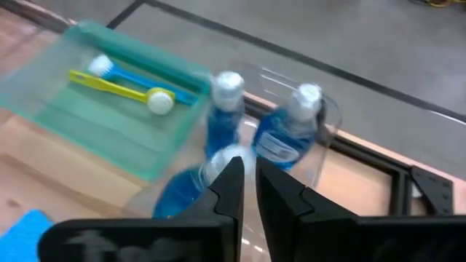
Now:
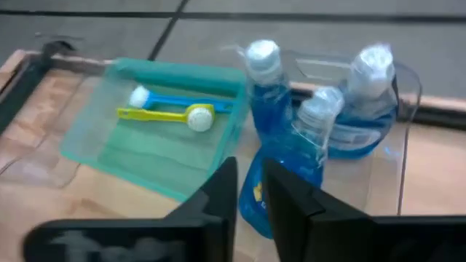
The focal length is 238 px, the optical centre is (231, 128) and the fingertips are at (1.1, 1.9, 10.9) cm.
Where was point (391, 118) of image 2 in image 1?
[309, 142]
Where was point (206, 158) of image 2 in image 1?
[159, 141]
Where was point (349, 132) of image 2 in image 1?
[277, 144]
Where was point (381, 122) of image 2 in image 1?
[301, 144]
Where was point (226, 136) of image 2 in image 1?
[184, 126]
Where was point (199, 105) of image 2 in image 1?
[162, 90]
